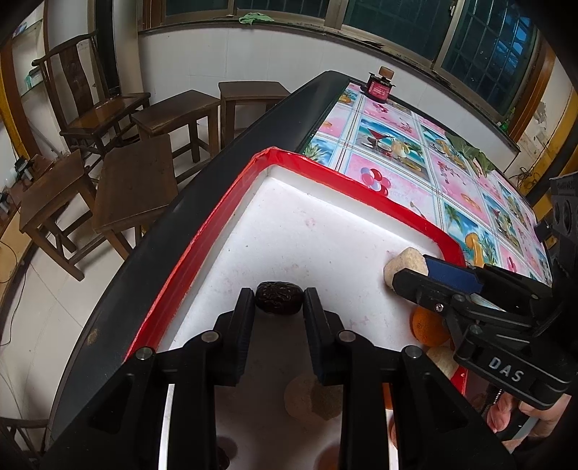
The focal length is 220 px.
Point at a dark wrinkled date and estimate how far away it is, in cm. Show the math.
Location: (278, 302)
Endpoints: (277, 315), (280, 281)
Apparent span = √((280 − 277)² + (315 − 281)²) = 34 px
Real span ≈ 1.9 cm
Depth = focal length × real span / apparent span = 220 × 1.9 / 34 = 12.3 cm
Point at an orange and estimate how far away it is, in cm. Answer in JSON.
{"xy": [428, 327], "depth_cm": 11.8}
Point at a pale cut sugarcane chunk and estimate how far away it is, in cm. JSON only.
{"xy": [405, 262], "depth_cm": 13.6}
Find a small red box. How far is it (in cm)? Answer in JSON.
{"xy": [379, 87], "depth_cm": 38.5}
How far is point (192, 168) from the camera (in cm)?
114.2
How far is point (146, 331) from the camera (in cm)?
8.5
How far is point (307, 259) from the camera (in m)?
0.152
